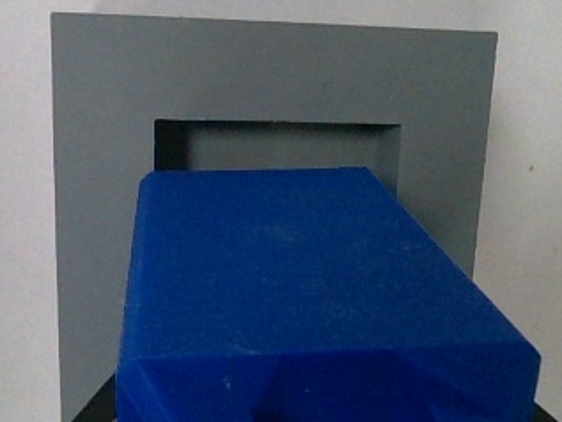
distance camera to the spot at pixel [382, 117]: 15 centimetres
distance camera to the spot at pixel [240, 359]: 7 centimetres
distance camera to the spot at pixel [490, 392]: 8 centimetres
